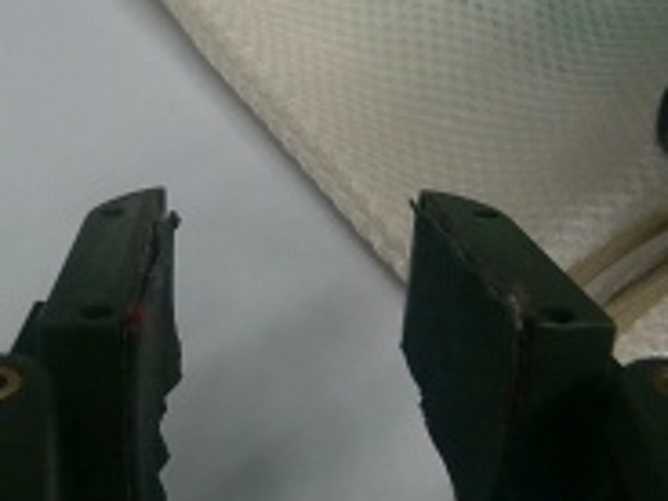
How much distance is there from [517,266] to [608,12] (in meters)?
0.168

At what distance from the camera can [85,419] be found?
0.074 m

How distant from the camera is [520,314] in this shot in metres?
0.078

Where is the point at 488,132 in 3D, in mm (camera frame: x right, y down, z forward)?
(36, -29, 198)

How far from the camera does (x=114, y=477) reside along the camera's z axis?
0.075 metres

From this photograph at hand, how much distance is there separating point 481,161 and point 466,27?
46 mm

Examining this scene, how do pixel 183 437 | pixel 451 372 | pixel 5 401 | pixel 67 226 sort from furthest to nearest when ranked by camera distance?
pixel 67 226
pixel 183 437
pixel 451 372
pixel 5 401

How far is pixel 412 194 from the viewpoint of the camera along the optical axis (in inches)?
7.07

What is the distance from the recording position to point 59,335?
7.1 cm

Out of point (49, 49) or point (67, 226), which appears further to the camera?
point (49, 49)

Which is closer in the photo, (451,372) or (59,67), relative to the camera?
(451,372)

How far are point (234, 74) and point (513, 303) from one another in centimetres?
12.6

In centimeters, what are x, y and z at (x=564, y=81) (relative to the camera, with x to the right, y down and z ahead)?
(5.8, -4.4, 21.4)

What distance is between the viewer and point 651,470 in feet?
0.213

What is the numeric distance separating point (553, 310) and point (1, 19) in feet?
0.542

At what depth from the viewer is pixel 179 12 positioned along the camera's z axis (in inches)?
7.79

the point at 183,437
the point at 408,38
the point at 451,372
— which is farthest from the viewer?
the point at 408,38

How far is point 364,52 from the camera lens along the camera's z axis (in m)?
0.206

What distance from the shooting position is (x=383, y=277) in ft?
0.545

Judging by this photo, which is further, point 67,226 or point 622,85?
point 622,85

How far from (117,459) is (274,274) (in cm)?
8.8

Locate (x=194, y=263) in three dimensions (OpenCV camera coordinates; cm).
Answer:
(-2.9, 0.3, 15.8)

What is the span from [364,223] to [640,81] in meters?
0.094
